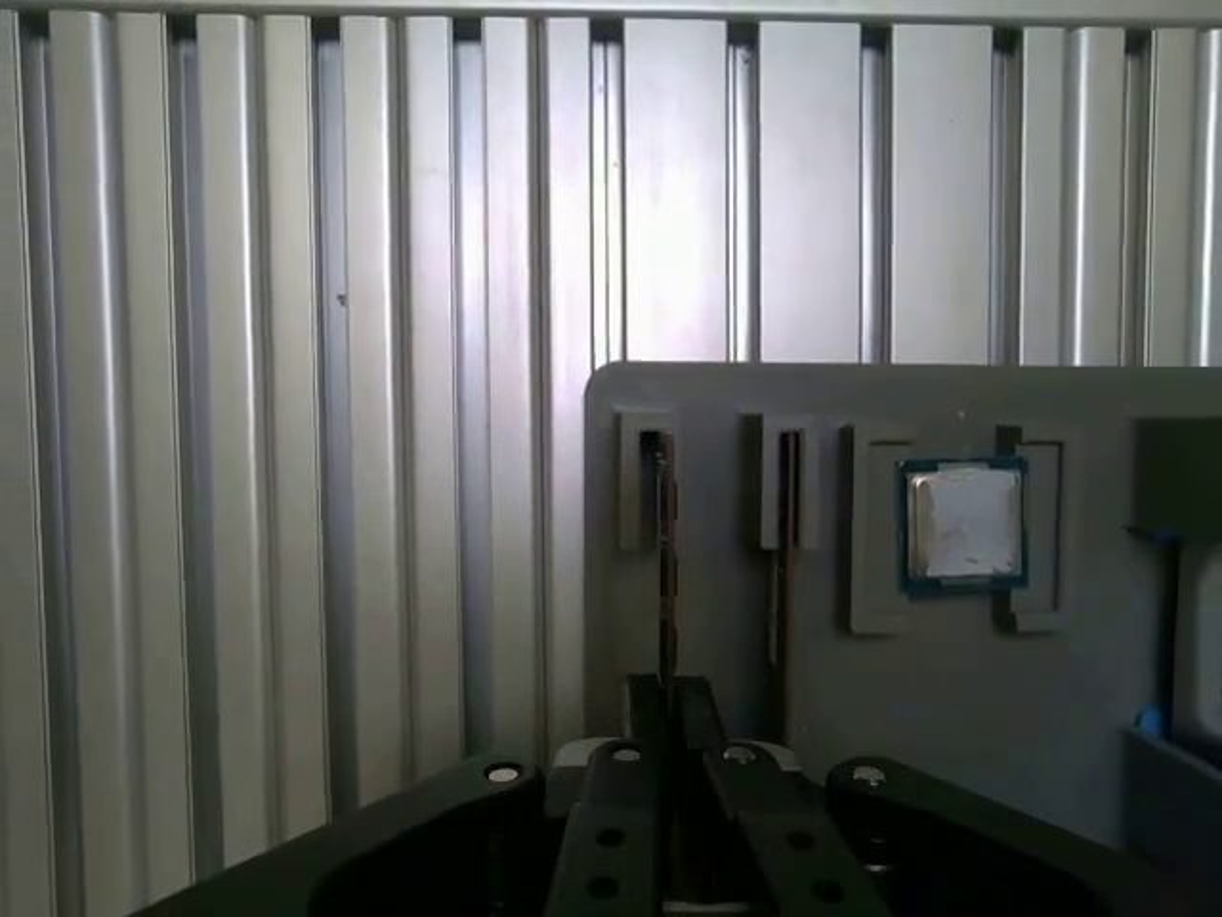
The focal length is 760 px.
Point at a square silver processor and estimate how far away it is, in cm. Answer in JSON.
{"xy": [965, 507], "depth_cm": 20.4}
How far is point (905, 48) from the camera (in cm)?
21.7
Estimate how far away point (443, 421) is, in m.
0.21
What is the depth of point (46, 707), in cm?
21.5
